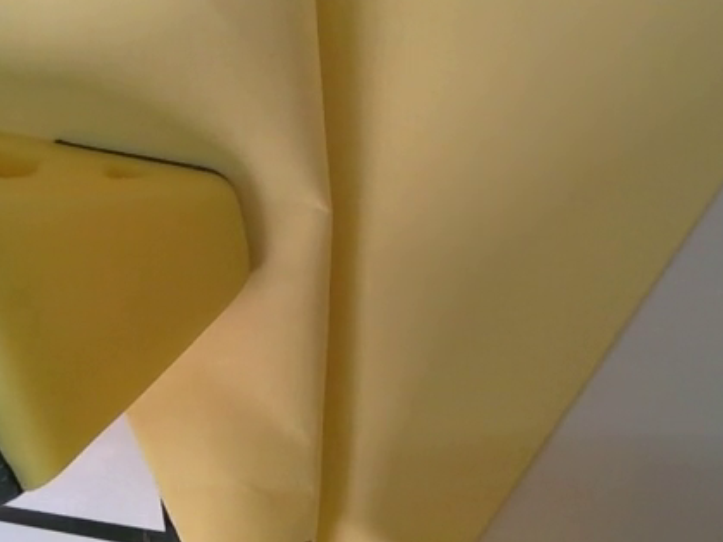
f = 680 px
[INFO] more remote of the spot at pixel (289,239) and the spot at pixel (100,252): the spot at pixel (289,239)
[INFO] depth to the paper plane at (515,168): 8.7 centimetres
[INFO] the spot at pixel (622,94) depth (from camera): 8.3 centimetres
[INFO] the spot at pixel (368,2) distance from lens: 8.7 centimetres
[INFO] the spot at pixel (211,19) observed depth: 8.4 centimetres
